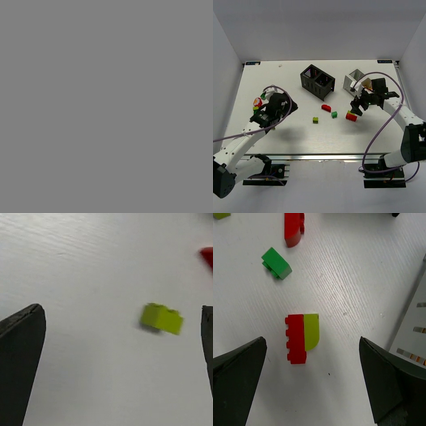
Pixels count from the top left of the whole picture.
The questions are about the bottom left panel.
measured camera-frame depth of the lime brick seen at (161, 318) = 32 cm
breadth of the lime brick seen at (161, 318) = 2 cm
